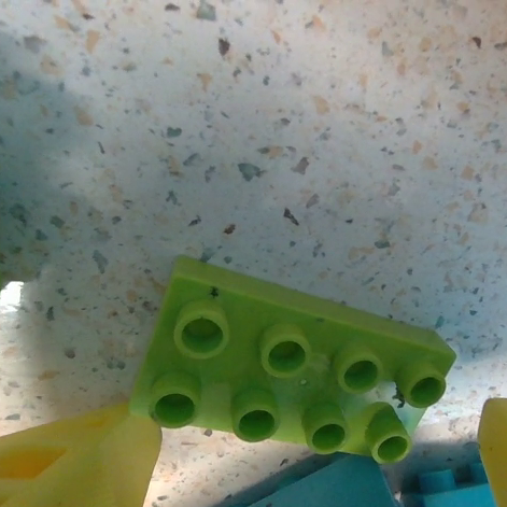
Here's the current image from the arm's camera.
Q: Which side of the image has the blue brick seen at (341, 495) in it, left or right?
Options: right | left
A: right
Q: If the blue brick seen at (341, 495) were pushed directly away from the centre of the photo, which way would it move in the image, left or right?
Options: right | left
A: right
